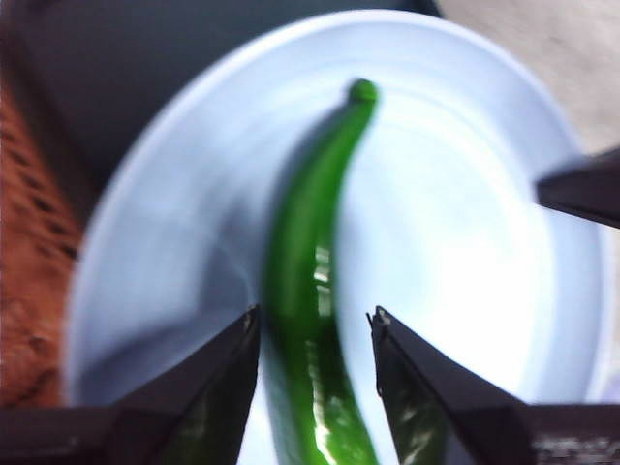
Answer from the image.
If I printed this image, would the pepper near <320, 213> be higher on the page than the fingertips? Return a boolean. True
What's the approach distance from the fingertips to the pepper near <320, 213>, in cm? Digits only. 1.7
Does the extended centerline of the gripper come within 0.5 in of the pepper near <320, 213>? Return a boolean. False
